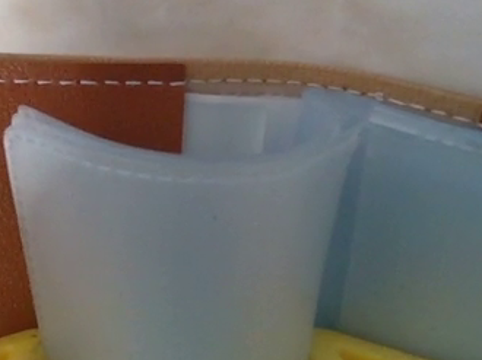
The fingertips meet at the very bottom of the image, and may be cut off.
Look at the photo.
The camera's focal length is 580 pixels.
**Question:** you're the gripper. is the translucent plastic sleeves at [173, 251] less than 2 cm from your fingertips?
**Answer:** no

